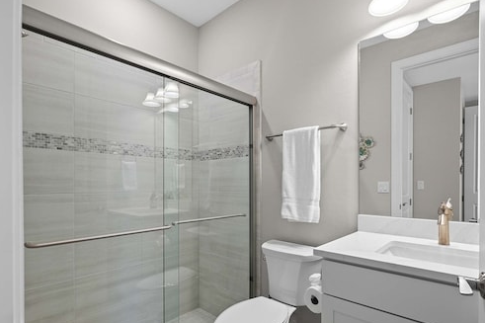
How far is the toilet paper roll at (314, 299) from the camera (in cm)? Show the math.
Opposite edges: (316, 285), (315, 313)
True span: about 13.4 cm
Span in pixels = sqrt((316 - 315)^2 + (313 - 285)^2) = 28 px
Focal length: about 270 px
Depth = focal length * true span / span in pixels = 270 * 13.4 / 28 = 129.2 cm
